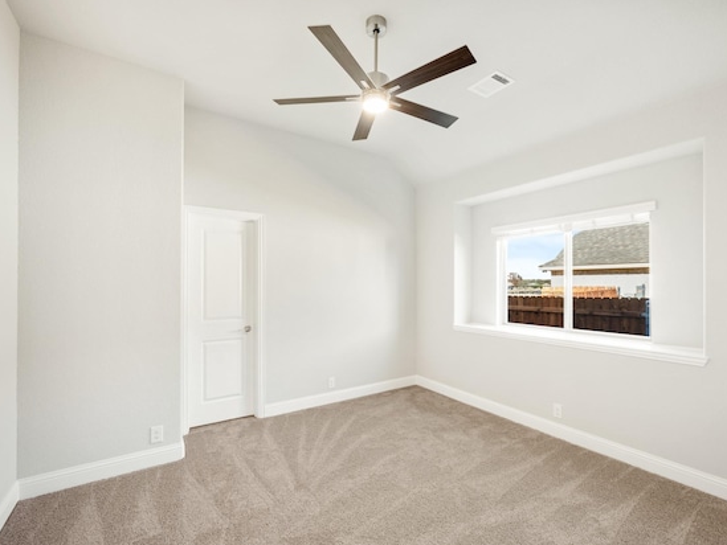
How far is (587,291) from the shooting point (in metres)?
3.79

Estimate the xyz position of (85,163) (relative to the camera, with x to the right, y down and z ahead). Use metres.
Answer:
(-2.00, -0.79, 2.73)

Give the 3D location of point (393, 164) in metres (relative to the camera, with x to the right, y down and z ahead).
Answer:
(0.41, -1.43, 4.89)

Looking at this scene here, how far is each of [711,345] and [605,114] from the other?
1.92 meters

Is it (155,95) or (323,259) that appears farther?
(323,259)

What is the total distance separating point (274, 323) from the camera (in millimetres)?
3985

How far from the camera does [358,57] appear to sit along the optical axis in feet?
8.71

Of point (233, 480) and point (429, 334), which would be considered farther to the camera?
point (429, 334)

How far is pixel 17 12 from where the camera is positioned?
7.81 ft

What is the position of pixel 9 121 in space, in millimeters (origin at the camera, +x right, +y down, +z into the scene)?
(-2217, -952, 2392)

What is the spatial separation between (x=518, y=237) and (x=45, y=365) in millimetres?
4504

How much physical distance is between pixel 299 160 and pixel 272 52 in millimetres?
1515

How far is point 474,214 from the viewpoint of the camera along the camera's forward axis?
15.6 ft

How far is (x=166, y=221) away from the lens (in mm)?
2999

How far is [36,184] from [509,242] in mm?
4463

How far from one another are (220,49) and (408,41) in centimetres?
135

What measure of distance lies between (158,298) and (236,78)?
1.89 metres

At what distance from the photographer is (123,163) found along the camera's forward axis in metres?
2.85

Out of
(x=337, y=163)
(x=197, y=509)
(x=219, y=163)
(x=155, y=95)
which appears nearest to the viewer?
(x=197, y=509)

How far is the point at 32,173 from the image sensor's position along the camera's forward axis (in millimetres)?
2570

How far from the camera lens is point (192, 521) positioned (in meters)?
2.23

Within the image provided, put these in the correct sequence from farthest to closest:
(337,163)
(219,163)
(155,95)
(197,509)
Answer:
(337,163) → (219,163) → (155,95) → (197,509)

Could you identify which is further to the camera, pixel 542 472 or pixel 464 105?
pixel 464 105
